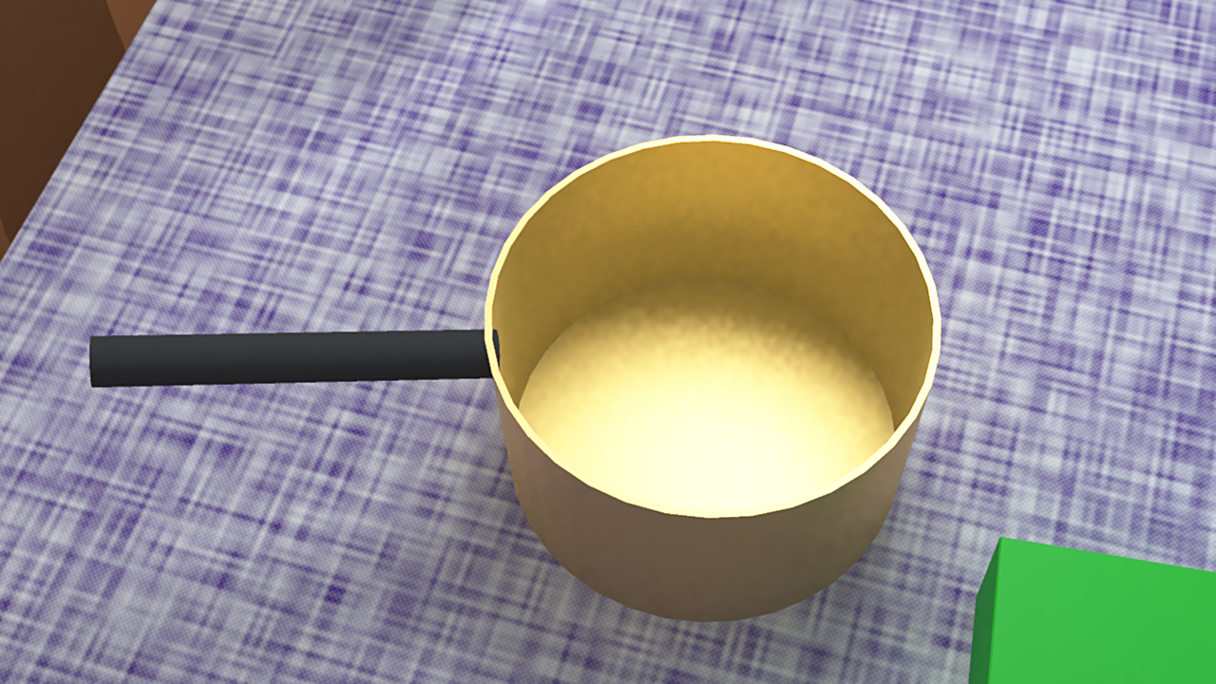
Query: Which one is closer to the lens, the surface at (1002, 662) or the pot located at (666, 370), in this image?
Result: surface at (1002, 662)
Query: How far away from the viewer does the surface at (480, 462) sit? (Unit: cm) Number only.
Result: 84.8
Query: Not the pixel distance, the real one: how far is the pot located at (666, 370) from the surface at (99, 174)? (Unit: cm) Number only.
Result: 33.8
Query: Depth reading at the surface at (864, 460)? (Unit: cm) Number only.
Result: 84.0
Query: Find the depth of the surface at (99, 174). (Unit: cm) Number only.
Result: 94.9
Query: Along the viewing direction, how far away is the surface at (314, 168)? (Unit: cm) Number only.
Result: 94.8
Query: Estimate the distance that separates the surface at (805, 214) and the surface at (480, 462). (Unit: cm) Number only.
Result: 20.0
